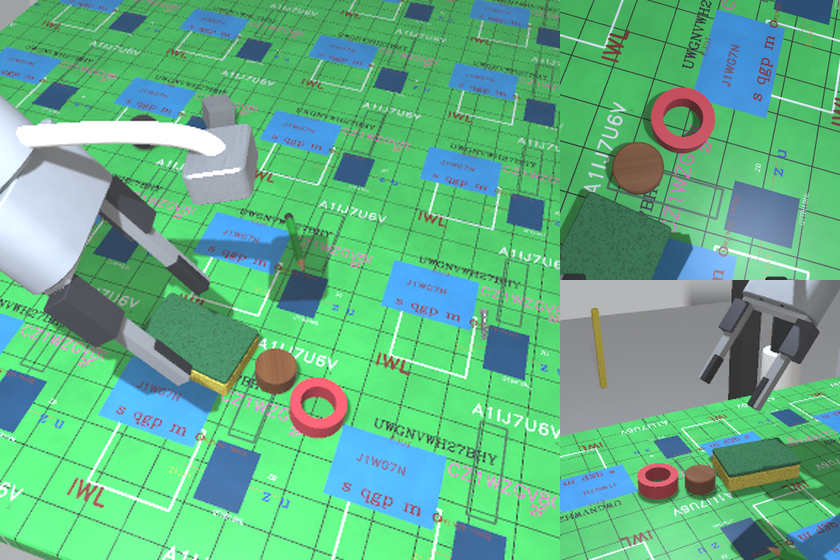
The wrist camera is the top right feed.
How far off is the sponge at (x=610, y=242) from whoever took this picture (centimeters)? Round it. 21 cm
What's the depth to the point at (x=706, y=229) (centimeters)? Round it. 25 cm
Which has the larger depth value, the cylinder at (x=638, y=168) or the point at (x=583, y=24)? The point at (x=583, y=24)
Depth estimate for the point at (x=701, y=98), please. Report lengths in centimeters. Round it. 25 cm
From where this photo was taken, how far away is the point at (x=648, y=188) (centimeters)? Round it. 23 cm
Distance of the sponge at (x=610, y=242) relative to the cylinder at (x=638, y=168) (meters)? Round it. 0.06 m
